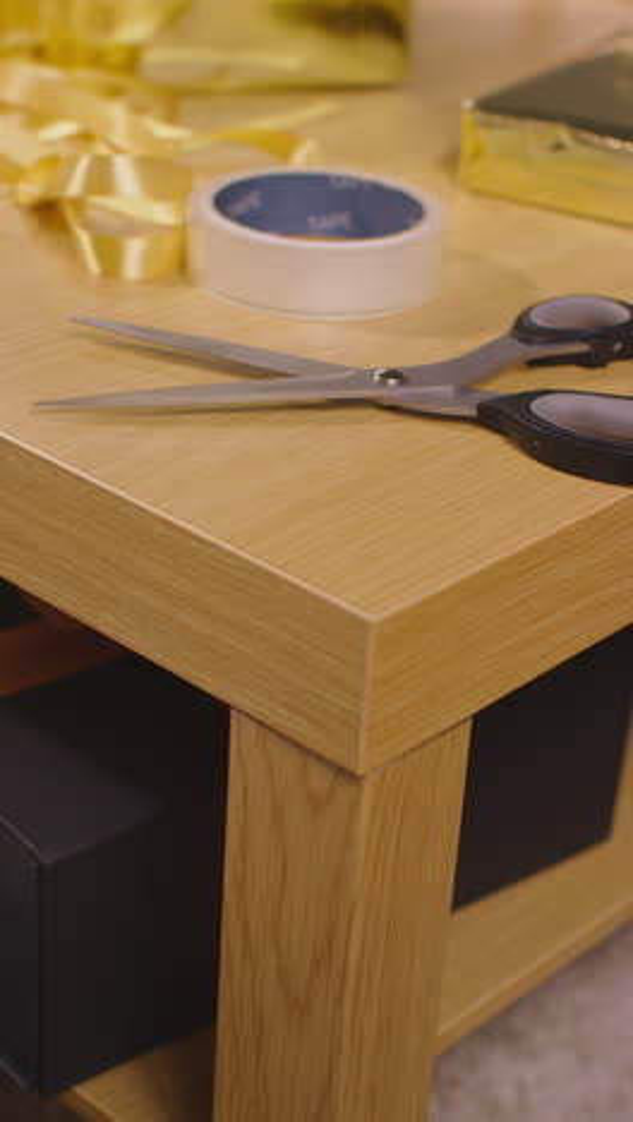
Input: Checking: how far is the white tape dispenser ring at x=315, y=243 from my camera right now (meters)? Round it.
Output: 0.94 m.
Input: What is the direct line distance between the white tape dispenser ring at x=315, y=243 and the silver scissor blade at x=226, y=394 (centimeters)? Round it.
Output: 12 cm.
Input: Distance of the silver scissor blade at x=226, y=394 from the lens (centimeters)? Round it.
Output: 84 cm.
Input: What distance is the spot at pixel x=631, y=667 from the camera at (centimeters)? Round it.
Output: 103 cm.
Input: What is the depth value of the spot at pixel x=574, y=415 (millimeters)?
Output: 830 mm.
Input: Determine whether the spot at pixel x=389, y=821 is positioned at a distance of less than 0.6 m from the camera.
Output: No.
